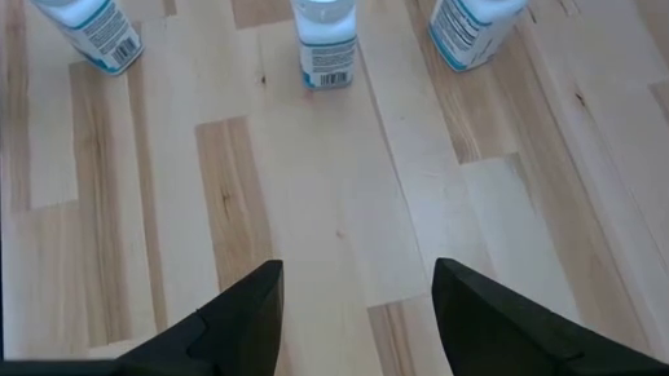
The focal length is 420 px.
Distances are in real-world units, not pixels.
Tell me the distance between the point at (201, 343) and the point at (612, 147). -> 325 millimeters
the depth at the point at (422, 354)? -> 255 millimeters
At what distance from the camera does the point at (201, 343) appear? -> 62 millimeters
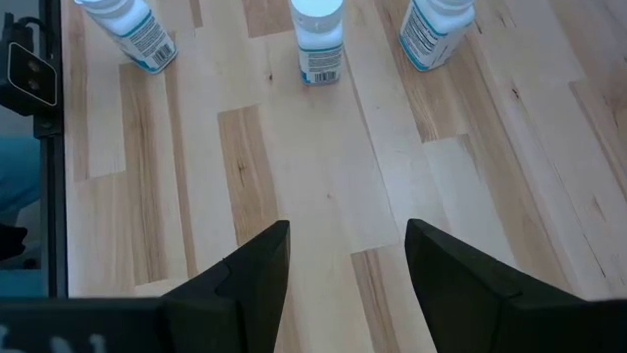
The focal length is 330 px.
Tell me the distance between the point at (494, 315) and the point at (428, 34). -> 261 millimeters
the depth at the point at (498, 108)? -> 298 millimeters
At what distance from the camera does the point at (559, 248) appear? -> 261 millimeters
